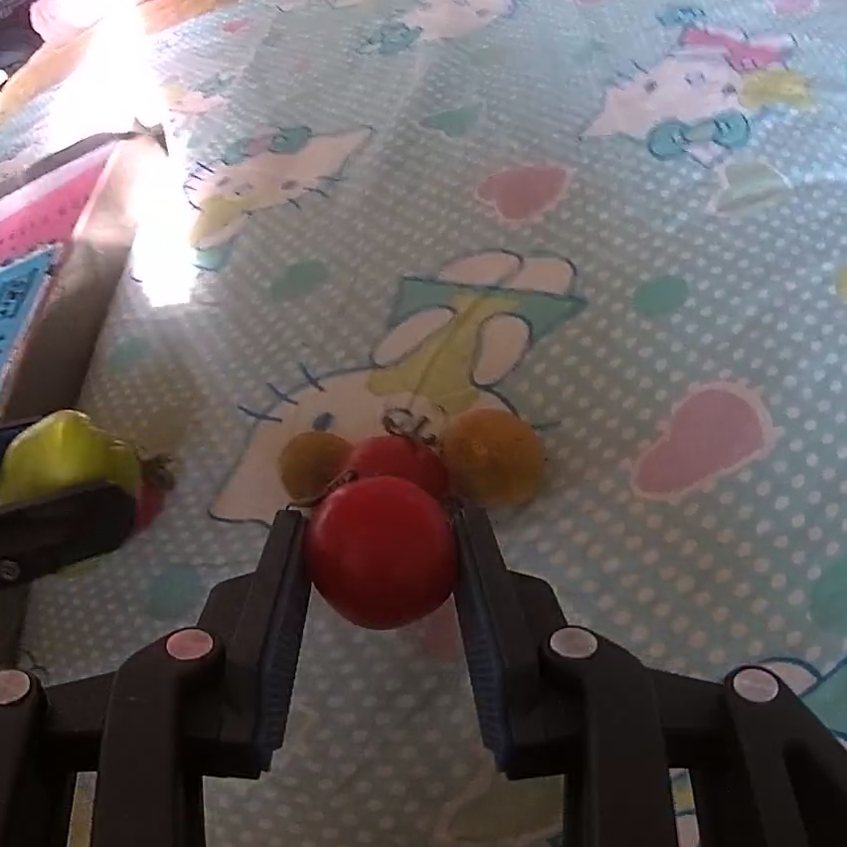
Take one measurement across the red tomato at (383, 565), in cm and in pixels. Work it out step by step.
Physical span: about 2.8 cm
Edge pixels: (362, 479), (399, 626)
Span in pixels = sqrt((399 - 362)^2 + (626 - 479)^2) = 152 px
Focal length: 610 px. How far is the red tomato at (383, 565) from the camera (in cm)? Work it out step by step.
Depth = focal length * physical span / span in pixels = 610 * 2.8 / 152 = 11.2 cm
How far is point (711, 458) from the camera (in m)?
0.134
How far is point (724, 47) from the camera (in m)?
0.218
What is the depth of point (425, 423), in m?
0.179
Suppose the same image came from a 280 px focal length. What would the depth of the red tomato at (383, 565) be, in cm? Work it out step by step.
Depth = focal length * physical span / span in pixels = 280 * 2.8 / 152 = 5.2 cm
